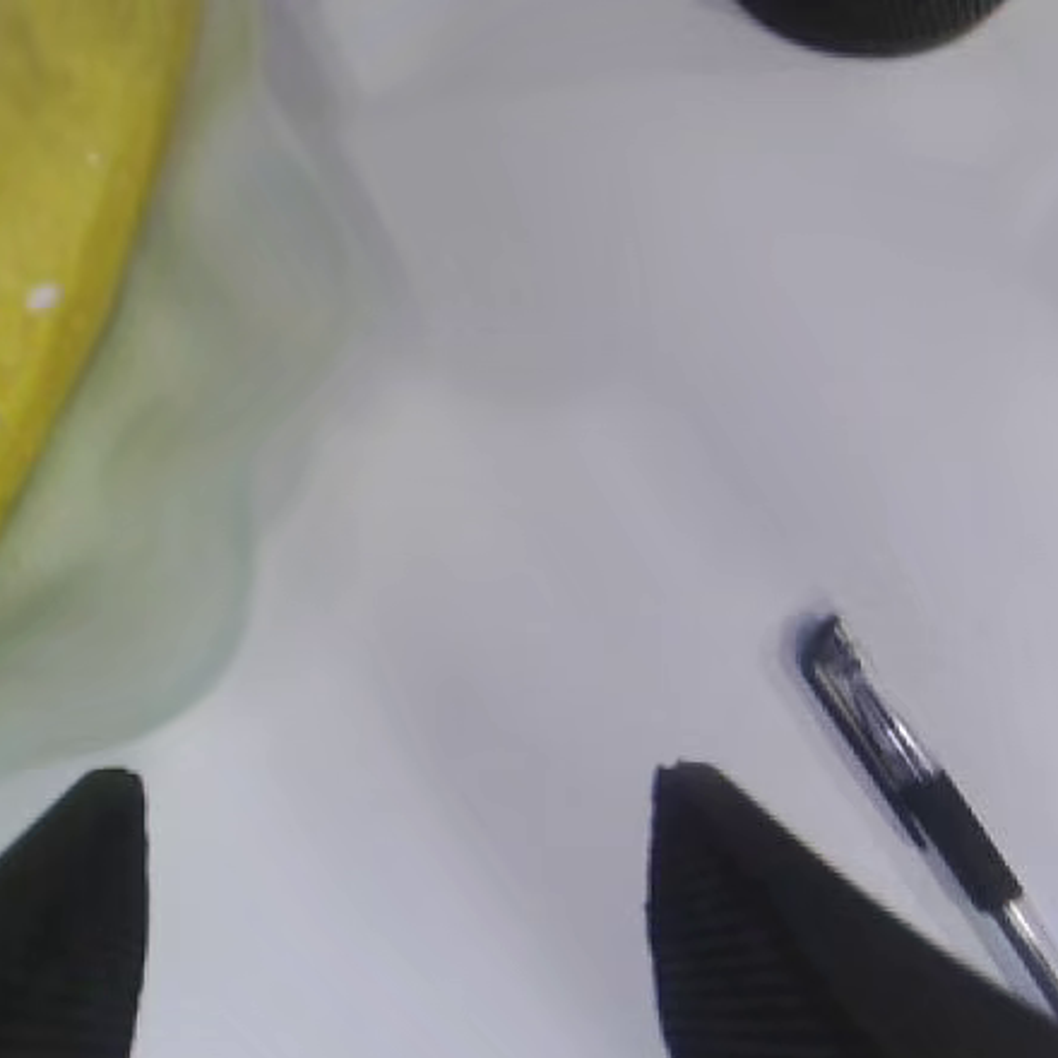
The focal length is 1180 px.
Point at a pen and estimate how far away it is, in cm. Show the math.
Location: (910, 780)
Endpoints: (930, 852), (978, 820)
Apparent size = sqrt((978 - 930)^2 + (852 - 820)^2) = 58 px
Physical size ≈ 1.1 cm
Distance = focal length * physical size / apparent size = 1180 * 1.1 / 58 = 22.4 cm
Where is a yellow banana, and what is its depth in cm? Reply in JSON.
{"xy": [22, 246], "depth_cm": 22.4}
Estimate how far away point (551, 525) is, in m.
0.26
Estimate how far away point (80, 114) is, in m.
0.22
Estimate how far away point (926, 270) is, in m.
0.27
